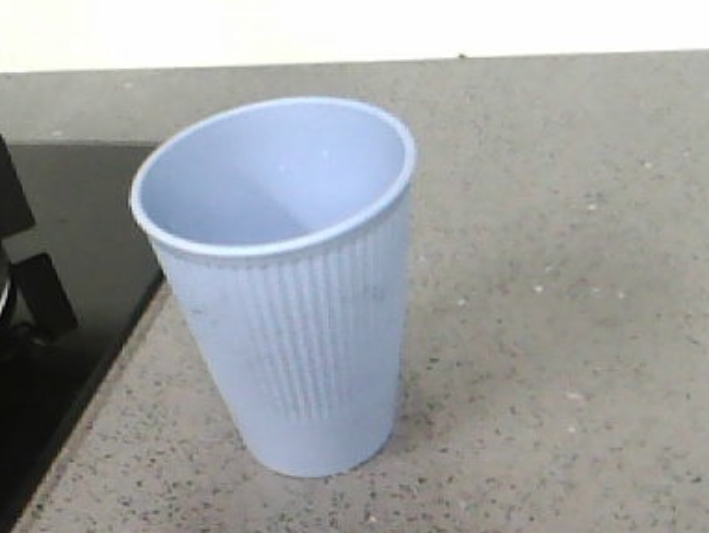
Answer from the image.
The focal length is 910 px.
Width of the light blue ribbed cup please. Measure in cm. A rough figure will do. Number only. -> 7
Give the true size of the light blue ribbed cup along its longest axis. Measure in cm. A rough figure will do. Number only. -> 12
